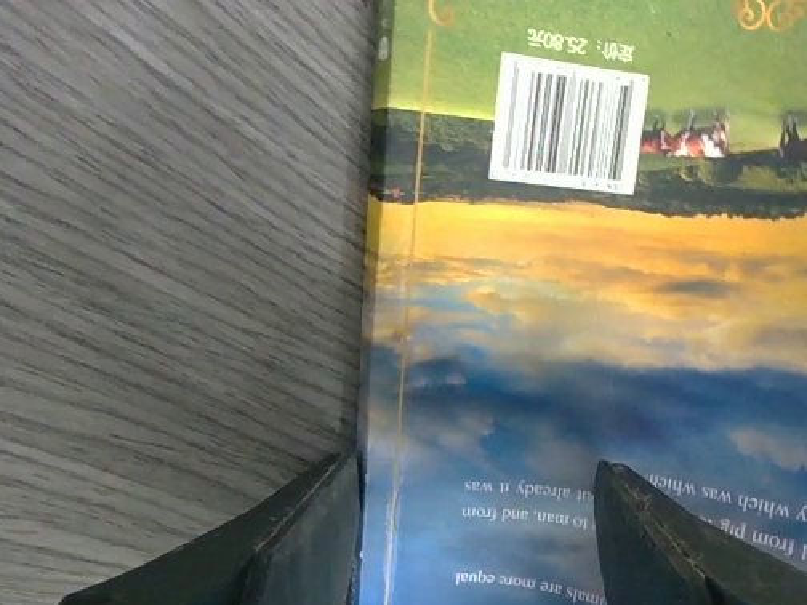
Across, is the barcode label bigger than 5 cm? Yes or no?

no

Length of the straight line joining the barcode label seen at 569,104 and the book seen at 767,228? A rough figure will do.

5 cm

